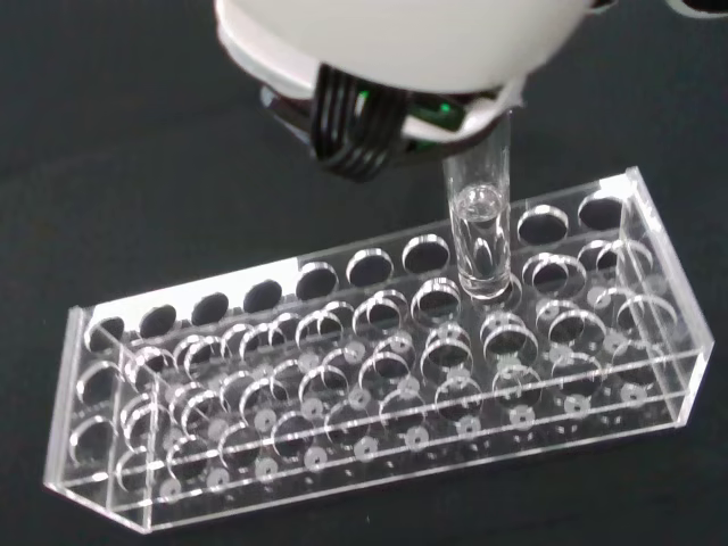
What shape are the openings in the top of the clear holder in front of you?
Round, like circles.
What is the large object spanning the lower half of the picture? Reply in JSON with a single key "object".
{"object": "clear plastic test tube rack"}
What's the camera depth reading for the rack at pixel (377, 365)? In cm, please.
That's 33.4 cm.
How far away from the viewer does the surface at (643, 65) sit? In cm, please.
Roughly 40.6 cm.
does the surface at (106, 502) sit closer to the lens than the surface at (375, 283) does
Yep
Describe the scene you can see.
A clear plastic rack with rows of holes sits at a slight angle on a dark surface. A transparent tube holding some clear liquid stands at the back row, just below a white gripper part with black bands that comes in from the top of the view.
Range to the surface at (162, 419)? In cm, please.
Close to 34.5 cm.
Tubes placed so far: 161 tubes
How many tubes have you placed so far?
I have placed 161 tubes so far.
